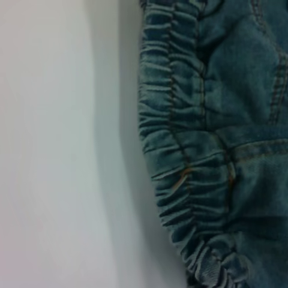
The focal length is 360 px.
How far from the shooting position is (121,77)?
0.21m

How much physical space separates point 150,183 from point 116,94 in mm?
53

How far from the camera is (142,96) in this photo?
20.3 centimetres

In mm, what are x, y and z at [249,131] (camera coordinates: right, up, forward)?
(62, 8, 215)

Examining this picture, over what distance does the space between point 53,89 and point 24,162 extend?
0.04 m

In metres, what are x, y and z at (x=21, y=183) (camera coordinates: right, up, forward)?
(-0.058, -0.019, 0.174)

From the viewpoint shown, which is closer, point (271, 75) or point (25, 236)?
point (25, 236)

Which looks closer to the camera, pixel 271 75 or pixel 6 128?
pixel 6 128

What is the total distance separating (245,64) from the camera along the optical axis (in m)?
0.22

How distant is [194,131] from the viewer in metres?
0.21

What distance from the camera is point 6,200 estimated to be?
0.557 feet

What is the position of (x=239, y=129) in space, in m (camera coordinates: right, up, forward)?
(0.056, 0.009, 0.214)

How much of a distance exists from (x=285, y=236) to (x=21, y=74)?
0.554 ft

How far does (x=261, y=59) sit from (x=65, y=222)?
0.15m

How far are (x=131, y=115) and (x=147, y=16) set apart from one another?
2.13 inches

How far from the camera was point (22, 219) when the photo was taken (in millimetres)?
171

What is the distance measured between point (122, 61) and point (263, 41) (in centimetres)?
9.2

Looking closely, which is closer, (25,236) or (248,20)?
(25,236)

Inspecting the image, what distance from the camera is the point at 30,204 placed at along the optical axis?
0.571ft

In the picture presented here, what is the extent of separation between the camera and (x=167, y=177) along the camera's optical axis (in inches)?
7.69

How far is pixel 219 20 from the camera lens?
224 millimetres
